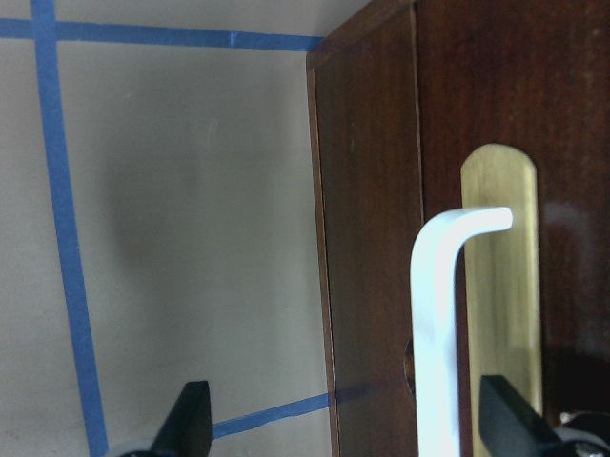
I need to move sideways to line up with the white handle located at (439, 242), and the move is 28 millimeters right.
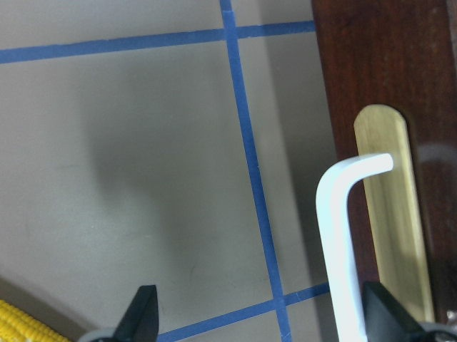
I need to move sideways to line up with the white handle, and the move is 30 millimeters right.
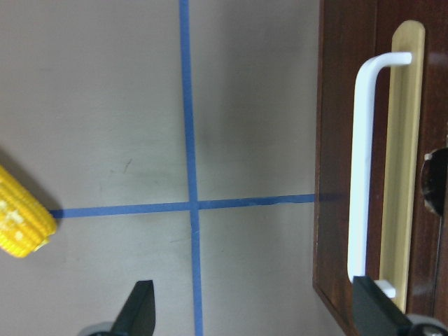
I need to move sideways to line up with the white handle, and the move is 78 millimeters right.
